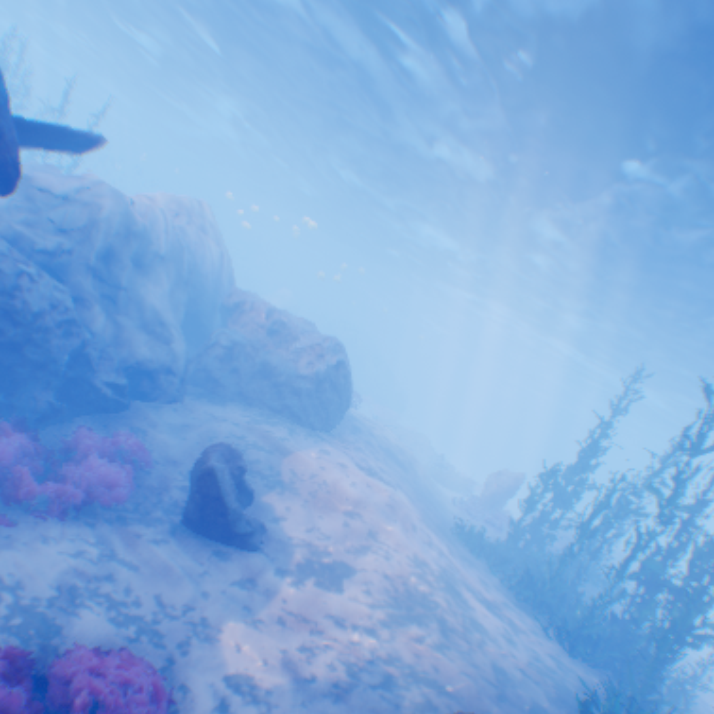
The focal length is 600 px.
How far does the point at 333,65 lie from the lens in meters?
25.0

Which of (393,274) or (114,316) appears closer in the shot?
(114,316)

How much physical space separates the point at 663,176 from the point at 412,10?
348 inches

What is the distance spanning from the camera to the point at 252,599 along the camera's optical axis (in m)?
9.74

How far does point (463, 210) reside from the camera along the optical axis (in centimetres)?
3190

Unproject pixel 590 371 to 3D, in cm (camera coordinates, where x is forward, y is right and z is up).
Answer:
(5042, 1885, -155)

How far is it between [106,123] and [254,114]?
144ft

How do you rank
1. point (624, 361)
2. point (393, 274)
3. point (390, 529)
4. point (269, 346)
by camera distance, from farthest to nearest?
1. point (393, 274)
2. point (624, 361)
3. point (269, 346)
4. point (390, 529)

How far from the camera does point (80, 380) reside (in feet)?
45.9

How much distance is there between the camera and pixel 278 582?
10.4 meters

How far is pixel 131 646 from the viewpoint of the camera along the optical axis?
8.12 metres

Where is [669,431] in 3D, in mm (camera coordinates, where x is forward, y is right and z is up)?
(55430, 28033, -7148)

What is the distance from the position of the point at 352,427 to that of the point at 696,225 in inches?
512

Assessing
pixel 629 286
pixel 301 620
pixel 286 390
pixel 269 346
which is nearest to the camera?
pixel 301 620

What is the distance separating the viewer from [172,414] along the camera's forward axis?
15301 millimetres

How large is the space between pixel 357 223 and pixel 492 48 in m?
29.8

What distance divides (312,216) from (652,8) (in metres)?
42.5

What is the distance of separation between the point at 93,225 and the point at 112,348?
3098mm

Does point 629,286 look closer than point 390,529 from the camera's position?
No

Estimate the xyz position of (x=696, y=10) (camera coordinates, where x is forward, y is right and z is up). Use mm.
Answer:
(13438, 6715, 6761)

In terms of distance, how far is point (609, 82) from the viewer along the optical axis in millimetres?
16876

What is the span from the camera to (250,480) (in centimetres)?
1371
